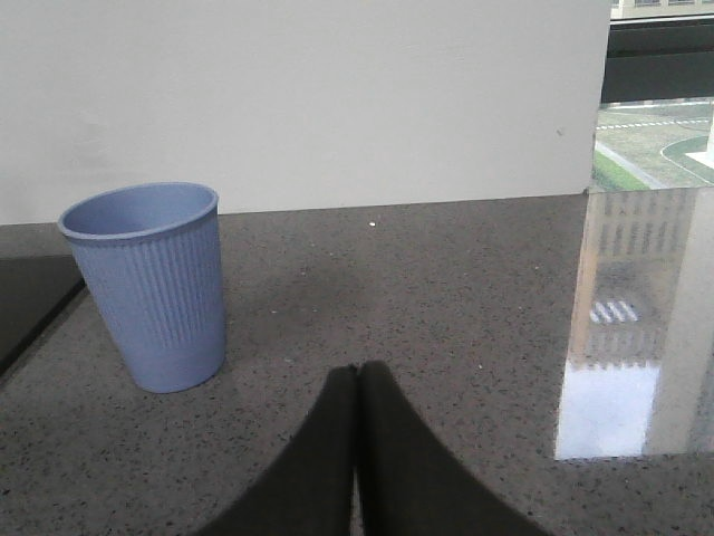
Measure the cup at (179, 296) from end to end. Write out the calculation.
Real span: about 12.3 cm
Edge pixels: (127, 188), (215, 371)
Span in pixels = sqrt((215 - 127)^2 + (371 - 188)^2) = 203 px
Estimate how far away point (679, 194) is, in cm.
54.6
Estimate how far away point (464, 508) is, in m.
0.065
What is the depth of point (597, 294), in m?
0.396
